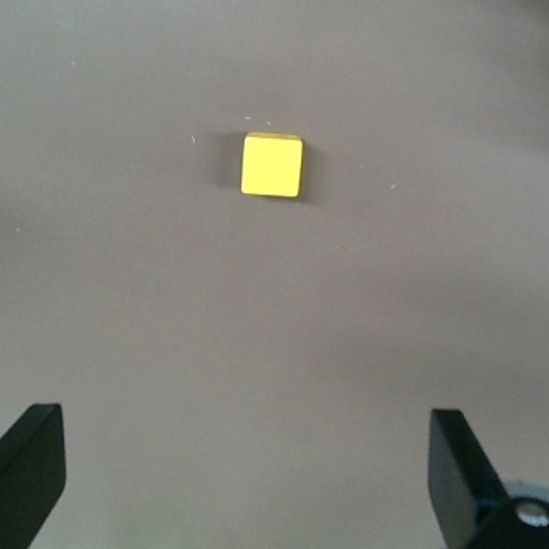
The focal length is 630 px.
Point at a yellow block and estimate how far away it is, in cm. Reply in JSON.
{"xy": [272, 168], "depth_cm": 53.7}
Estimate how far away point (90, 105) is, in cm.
57.5
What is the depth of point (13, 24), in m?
0.56
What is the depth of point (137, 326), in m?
0.62
